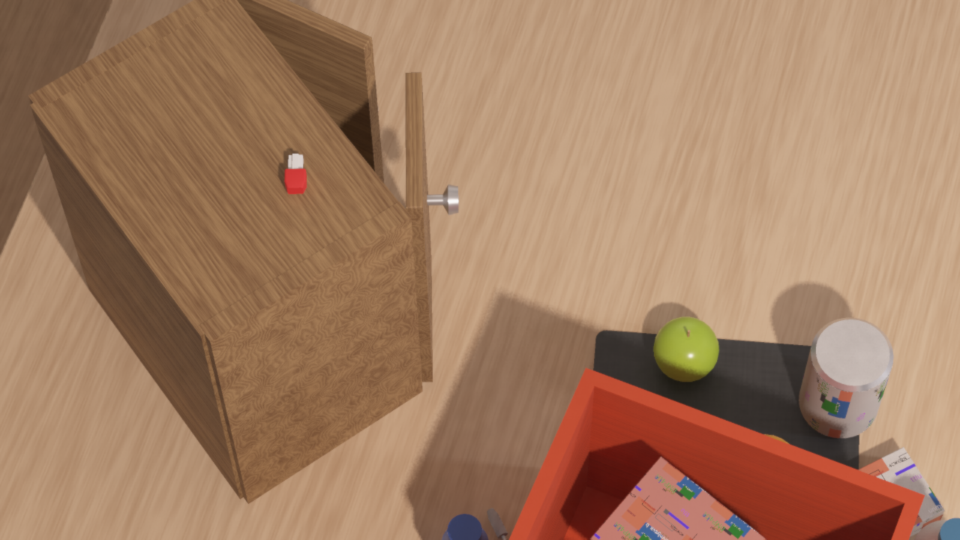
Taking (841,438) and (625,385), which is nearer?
(625,385)

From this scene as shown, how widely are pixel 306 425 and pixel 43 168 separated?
1.402 ft

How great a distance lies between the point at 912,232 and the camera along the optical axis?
7.911 feet

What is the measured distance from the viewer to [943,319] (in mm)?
2366

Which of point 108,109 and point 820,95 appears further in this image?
point 820,95

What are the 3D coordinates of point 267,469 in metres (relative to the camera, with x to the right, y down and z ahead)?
(-0.192, 0.180, 2.249)

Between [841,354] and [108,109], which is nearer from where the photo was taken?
[108,109]

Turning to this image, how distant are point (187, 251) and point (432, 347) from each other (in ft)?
1.266

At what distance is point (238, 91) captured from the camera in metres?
2.094

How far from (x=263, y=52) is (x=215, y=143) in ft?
0.319

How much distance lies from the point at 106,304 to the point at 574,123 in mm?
498

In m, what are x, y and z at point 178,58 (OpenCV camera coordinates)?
(-0.255, -0.180, 2.110)

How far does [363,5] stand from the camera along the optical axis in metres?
2.539

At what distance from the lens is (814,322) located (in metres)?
2.366

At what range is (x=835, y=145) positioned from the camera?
2457mm

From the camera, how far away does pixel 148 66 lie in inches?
82.92

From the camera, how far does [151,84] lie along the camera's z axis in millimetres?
2098
